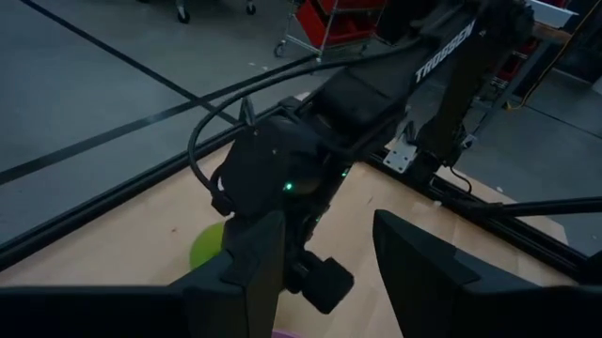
In this image, the depth of point (15, 131) is roughly 151 cm.
Point (340, 321) lies at a distance from point (96, 113) of about 194 cm.
Measured from the camera, point (483, 216) is 63 cm away.
Point (435, 178) sits 69 cm from the camera.
